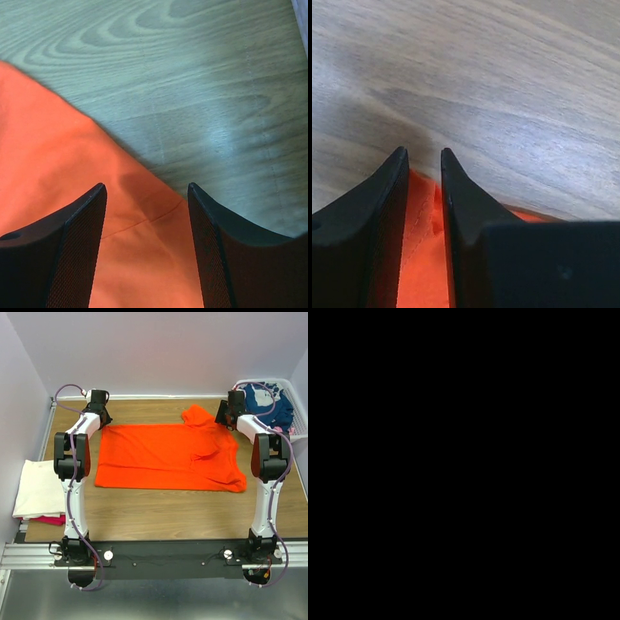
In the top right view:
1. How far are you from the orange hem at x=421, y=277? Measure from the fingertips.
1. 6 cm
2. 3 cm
1.
